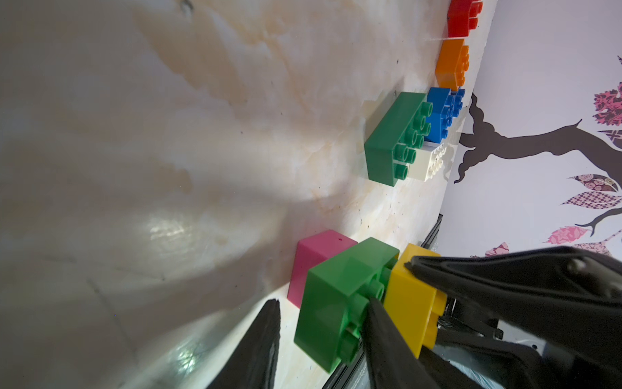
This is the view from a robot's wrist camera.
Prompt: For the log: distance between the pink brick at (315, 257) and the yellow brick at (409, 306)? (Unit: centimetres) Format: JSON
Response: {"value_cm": 4.4}

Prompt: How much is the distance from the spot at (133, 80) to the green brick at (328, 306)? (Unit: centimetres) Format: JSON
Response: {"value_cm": 8.3}

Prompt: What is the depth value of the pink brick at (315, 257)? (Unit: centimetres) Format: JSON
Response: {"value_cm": 10.6}

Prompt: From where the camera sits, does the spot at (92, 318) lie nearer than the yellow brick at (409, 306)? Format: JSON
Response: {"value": true}

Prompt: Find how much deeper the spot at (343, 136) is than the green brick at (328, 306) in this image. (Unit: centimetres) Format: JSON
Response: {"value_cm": 3.3}

